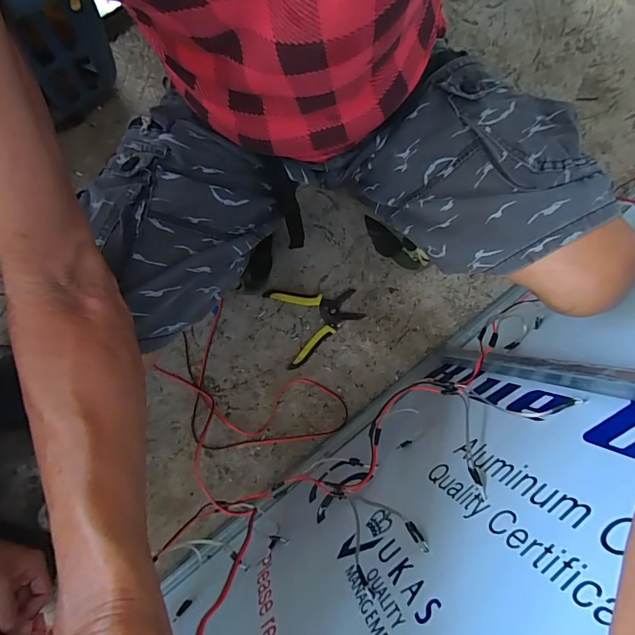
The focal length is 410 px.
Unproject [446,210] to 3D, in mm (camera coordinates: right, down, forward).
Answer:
(146, -121, 469)

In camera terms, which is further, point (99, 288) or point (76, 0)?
point (76, 0)

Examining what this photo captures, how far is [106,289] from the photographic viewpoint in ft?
1.077

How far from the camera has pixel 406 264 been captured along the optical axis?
2.373 ft

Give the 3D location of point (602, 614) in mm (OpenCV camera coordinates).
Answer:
(163, 170, 238)

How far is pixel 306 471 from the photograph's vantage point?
0.631 meters

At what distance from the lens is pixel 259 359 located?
0.698 metres

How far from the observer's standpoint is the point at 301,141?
43.2cm

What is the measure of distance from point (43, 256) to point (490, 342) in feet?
1.573

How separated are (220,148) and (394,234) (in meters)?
0.341

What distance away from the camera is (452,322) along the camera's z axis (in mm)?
712

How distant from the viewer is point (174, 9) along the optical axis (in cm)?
26.4

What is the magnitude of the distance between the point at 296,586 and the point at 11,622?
0.310m

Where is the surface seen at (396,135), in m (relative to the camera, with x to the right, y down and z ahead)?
(0.091, -0.210, 0.478)

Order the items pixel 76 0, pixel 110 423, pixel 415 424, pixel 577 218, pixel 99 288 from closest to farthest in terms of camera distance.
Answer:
pixel 110 423 → pixel 99 288 → pixel 577 218 → pixel 415 424 → pixel 76 0

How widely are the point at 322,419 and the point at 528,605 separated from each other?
42.7 cm

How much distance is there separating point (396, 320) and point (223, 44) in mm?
497

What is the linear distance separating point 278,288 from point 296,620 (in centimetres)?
47.7

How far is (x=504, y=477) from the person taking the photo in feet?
1.238

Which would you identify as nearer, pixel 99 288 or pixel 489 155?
pixel 99 288

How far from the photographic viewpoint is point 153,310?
0.401 m

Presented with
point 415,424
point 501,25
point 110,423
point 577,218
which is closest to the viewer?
point 110,423

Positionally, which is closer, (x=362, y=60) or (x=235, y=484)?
(x=362, y=60)
